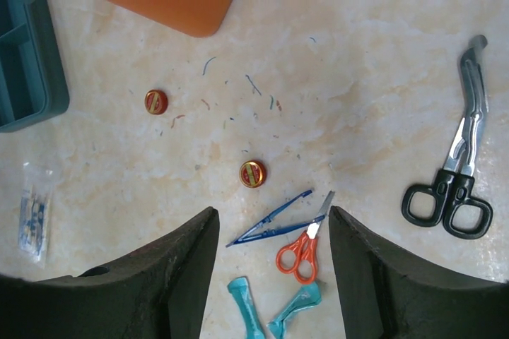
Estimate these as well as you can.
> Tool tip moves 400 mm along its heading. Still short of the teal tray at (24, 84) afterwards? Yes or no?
No
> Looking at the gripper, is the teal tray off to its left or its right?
Left
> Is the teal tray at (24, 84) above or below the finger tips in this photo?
Above
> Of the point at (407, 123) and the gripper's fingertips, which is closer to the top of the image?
The point at (407, 123)
